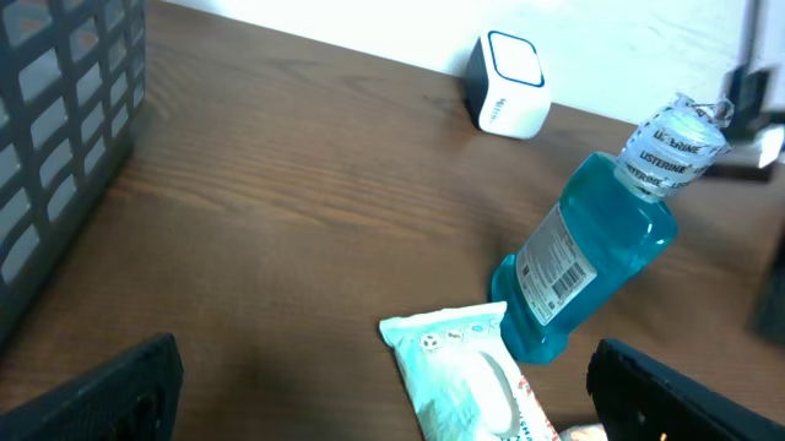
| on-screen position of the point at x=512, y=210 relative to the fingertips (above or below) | Above. |
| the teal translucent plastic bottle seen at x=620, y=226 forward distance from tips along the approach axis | 11.3cm. |
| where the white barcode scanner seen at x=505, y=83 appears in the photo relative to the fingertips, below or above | Above. |
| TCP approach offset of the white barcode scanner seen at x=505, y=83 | 40.9cm. |
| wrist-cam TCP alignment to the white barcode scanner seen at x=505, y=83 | Right 12.6cm and up 1.4cm. |
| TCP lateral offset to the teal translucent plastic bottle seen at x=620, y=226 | Right 11.7cm. |
